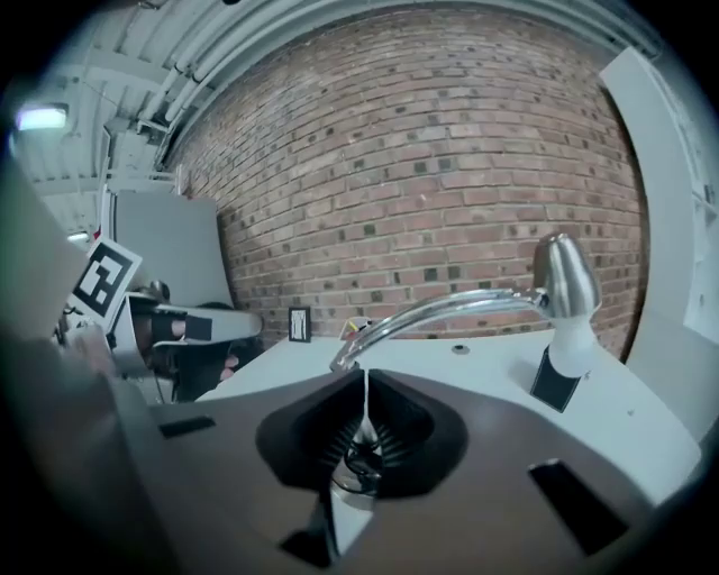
Camera-to-surface at 306,157 range, in mm?
Approximately 551 mm.
What depth does the camera see the surface at 361,268 at, in mm?
Approximately 595 mm.
So which is further, the surface at 467,365 or the surface at 290,213?
The surface at 290,213.
Which is nearer to us in this shot, the surface at 327,345 or the surface at 381,135?
The surface at 381,135.
How far is the surface at 417,249 from me, looking through this camera, in mm?
Approximately 527 mm.
In three-dimensional space, how far apart are the surface at 417,249 and the surface at 306,157, in mm?
Approximately 554 mm.
What distance is there between the surface at 467,365 and the surface at 327,345, in mm?
Approximately 492 mm.
